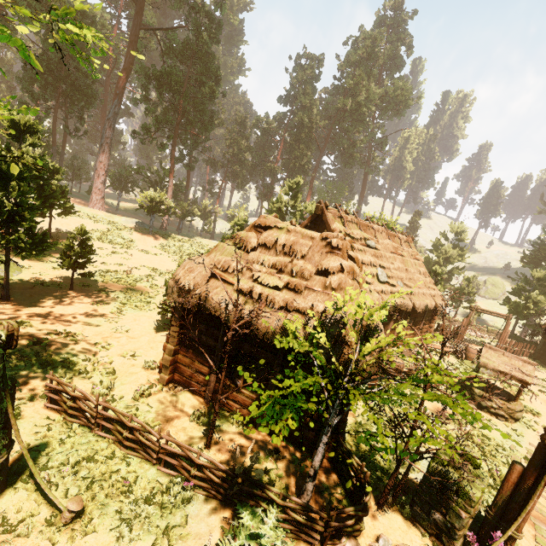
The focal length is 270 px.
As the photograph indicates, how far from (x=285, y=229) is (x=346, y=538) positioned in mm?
8107

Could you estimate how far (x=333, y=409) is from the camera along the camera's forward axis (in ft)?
19.9

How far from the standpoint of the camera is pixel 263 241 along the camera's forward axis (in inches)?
359

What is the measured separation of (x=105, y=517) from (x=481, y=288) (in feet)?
254

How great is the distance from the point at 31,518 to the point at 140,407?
347cm

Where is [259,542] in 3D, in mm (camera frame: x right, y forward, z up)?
(-262, 5410, -5334)

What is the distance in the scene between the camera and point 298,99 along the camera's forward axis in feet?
165

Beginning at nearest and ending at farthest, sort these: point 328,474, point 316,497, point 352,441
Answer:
point 316,497, point 328,474, point 352,441

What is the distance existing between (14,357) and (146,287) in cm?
967

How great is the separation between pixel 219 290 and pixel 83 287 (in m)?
12.3

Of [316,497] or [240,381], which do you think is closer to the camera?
[316,497]

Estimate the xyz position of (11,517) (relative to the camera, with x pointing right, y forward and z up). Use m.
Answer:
(-4.82, 5.03, -4.50)

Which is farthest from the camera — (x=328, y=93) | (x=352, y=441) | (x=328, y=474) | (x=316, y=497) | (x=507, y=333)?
(x=328, y=93)

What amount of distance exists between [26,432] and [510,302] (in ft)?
142

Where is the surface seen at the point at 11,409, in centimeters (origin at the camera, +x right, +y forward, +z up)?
(-456, 476, -237)

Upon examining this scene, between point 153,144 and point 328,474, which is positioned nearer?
point 328,474

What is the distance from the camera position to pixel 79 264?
1474cm

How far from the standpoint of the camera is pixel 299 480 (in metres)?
7.18

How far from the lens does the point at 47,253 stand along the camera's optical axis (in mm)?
19484

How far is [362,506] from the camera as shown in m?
5.88

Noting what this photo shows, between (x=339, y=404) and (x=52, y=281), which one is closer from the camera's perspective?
(x=339, y=404)

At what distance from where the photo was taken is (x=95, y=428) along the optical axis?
23.7ft

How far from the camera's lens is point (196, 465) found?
20.5 feet
